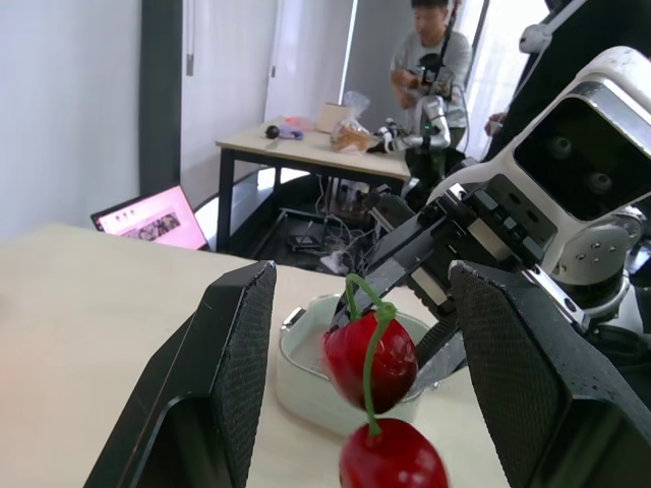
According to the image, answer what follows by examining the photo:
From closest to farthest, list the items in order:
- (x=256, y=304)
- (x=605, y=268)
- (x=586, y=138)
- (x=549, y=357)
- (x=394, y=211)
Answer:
(x=549, y=357)
(x=256, y=304)
(x=586, y=138)
(x=394, y=211)
(x=605, y=268)

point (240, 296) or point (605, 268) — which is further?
point (605, 268)

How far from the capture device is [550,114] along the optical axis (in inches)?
5.52

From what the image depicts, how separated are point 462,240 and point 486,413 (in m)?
0.089

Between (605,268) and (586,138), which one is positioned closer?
(586,138)

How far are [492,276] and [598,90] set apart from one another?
0.293 feet

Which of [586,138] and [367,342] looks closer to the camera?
[367,342]

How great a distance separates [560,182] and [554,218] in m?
0.016

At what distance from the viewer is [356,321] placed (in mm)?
111

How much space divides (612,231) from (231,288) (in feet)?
0.892

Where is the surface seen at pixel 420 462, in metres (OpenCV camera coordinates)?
(0.021, 0.051, 0.092)

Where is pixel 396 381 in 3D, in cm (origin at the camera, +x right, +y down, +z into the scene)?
(1.7, 3.6, 10.2)

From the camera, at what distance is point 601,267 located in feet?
0.916

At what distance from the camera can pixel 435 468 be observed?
0.093m

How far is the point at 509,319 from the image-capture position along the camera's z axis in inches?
2.80

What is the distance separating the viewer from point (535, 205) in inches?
6.28

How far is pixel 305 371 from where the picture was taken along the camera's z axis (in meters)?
0.365

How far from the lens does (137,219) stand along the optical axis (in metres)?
0.936

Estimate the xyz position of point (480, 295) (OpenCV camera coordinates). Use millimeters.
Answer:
(32, 11, 85)

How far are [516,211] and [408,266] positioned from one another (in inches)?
1.90

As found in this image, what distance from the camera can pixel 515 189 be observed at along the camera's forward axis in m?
0.161

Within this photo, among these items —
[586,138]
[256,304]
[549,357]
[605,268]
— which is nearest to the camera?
[549,357]
